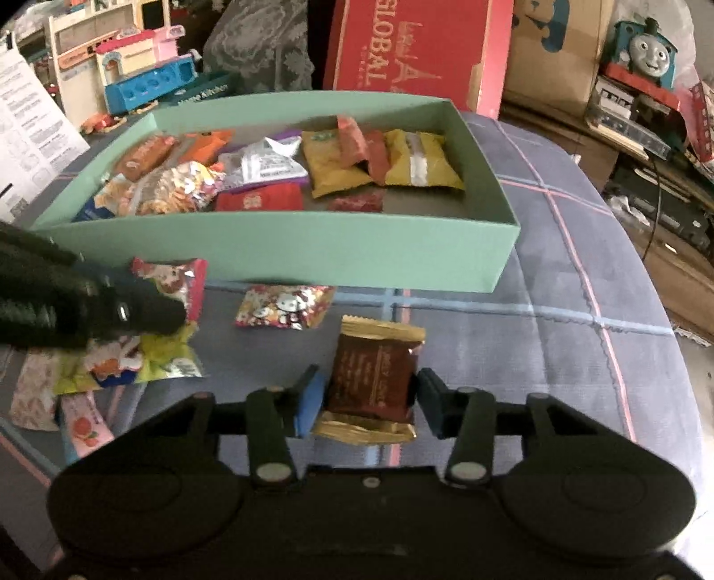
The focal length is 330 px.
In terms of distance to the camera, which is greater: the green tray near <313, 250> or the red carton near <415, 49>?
The red carton.

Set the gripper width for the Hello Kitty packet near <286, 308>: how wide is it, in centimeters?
Approximately 2.8 cm.

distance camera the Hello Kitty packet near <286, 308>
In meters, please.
Approximately 0.188 m.

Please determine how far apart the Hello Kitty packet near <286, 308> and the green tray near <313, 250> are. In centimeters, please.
Approximately 3.7 cm.

